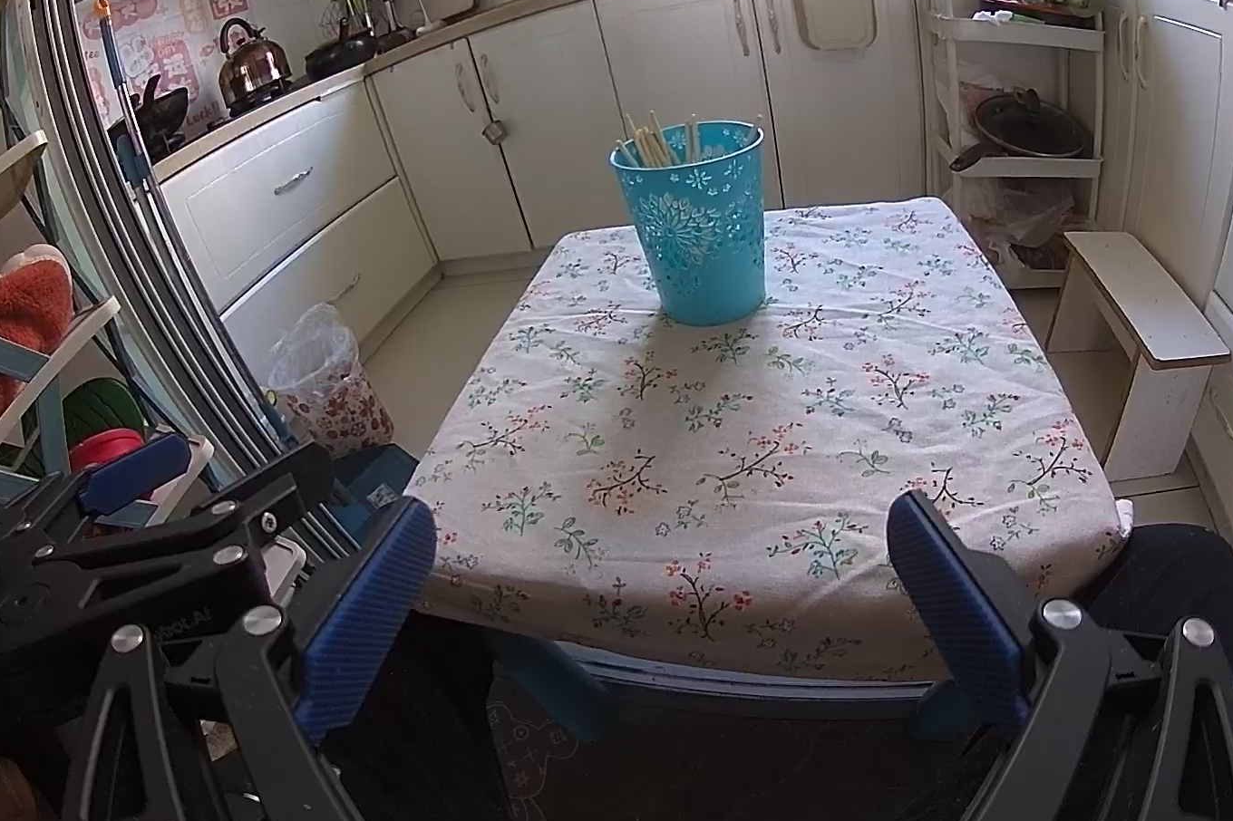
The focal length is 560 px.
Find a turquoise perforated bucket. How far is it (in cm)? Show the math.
Position in the image: (699, 224)
Endpoints: (632, 219), (763, 217)
Size in the image = sqrt((763 - 632)^2 + (219 - 217)^2) = 131 px
True size: about 11.2 cm
Distance from the camera = focal length * true size / size in the image = 560 * 11.2 / 131 = 47.9 cm
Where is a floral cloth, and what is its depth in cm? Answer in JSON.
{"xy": [753, 428], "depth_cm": 39.2}
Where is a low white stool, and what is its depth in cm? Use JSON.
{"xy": [1134, 337], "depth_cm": 58.7}
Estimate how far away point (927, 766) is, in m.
0.459
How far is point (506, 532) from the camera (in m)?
0.353
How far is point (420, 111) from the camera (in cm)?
140.2
